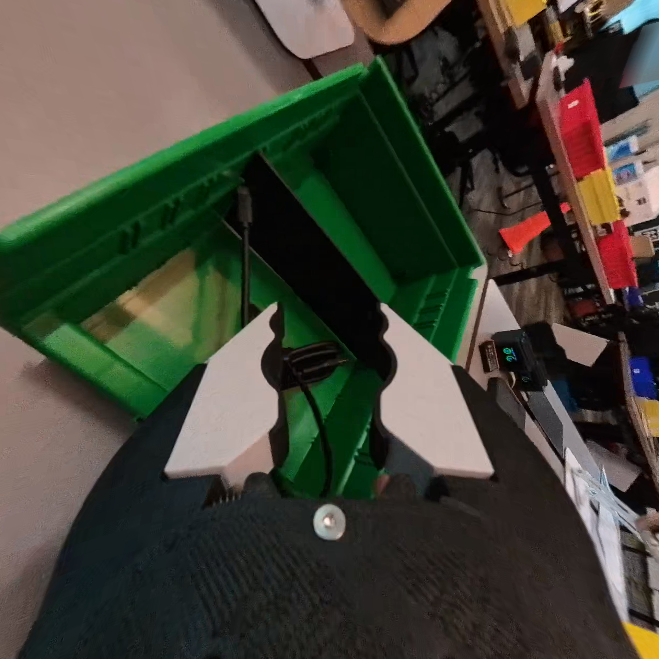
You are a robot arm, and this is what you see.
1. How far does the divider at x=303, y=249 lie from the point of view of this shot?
roughly 21 centimetres
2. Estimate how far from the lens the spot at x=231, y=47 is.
roughly 26 centimetres
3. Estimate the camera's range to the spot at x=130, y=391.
roughly 13 centimetres
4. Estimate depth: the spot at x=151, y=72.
roughly 21 centimetres
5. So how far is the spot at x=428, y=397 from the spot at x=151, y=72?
roughly 30 centimetres
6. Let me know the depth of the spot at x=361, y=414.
roughly 23 centimetres
